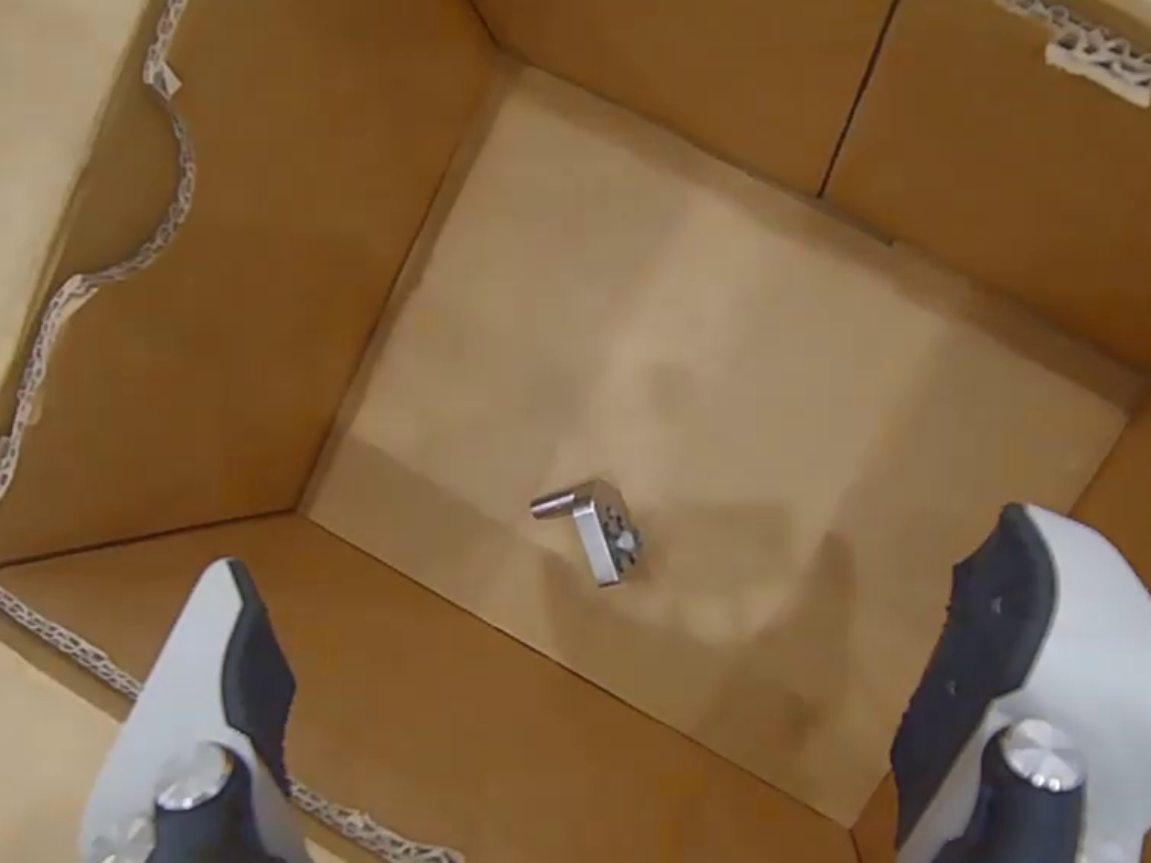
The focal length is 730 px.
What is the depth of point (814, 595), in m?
0.30
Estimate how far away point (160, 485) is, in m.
0.23
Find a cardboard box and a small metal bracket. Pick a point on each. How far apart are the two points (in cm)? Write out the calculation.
Cardboard box: at (349, 159), depth ≈ 23.7 cm
Small metal bracket: at (607, 534), depth ≈ 28.9 cm
Offset across the image ≈ 15.0 cm
Depth offset = 28.9 - 23.7 = 5.2 cm
Total distance = √(offset across the image² + depth offset²) = √(15.0² + 5.2²) = 15.9 cm
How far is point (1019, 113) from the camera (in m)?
0.16
